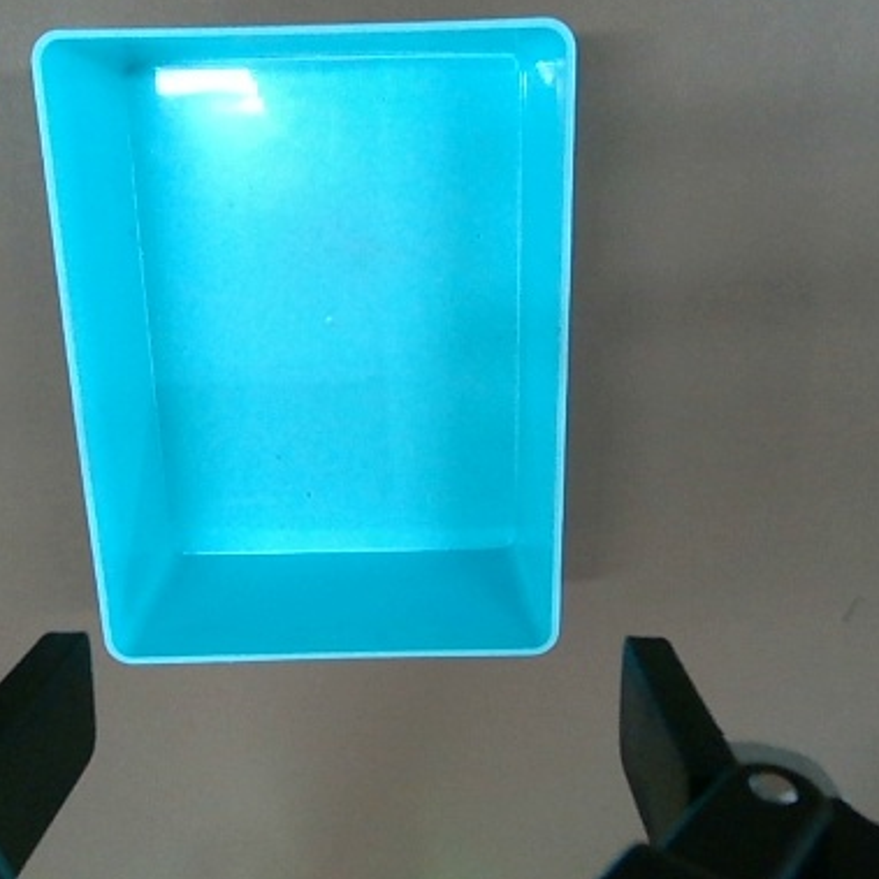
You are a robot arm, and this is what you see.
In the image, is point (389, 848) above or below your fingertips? below
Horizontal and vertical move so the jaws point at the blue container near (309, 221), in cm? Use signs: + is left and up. [5, 10]
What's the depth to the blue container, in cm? 52
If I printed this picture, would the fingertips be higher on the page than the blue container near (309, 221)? no
